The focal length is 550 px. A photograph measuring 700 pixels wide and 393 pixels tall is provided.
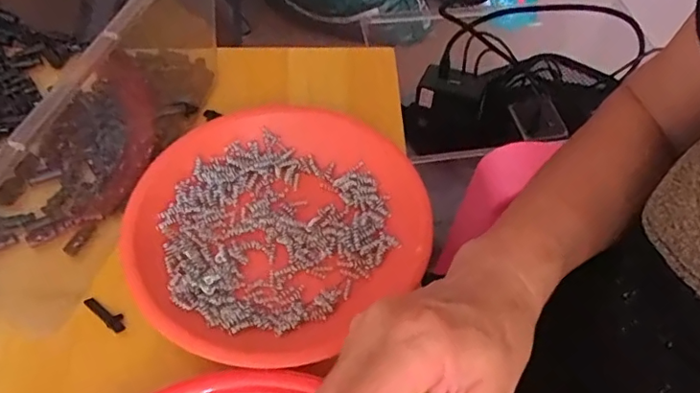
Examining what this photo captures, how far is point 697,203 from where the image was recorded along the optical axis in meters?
0.266

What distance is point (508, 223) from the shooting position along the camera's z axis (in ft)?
0.996

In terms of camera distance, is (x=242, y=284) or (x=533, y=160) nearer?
(x=242, y=284)

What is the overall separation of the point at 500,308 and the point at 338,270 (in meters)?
0.137

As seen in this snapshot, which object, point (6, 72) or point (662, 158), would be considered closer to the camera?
point (662, 158)

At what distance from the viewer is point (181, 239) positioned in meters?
0.369

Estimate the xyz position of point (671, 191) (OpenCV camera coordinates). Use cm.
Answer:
(17.0, -0.3, 29.1)

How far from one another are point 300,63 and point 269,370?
28.0 centimetres

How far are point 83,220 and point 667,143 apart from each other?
1.234 ft

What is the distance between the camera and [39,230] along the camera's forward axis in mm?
368

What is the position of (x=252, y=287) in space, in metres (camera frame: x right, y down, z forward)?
(-0.063, 0.059, 0.357)

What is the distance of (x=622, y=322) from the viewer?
309 millimetres

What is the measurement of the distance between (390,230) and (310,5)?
29.33 inches

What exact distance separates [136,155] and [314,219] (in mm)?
140

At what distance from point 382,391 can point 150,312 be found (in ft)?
0.563

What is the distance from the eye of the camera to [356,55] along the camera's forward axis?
1.621 feet

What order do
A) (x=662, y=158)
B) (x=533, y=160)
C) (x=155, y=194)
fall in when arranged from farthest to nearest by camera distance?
(x=533, y=160)
(x=155, y=194)
(x=662, y=158)

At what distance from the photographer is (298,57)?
0.489 m

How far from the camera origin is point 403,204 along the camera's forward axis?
1.219 ft

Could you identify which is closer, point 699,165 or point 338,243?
point 699,165

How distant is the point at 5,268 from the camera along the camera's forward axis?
353 millimetres

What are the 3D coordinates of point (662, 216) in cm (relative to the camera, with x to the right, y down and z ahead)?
(16.5, 1.0, 29.1)

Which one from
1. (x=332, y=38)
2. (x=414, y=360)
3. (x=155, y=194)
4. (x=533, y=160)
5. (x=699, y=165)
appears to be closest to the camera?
(x=414, y=360)
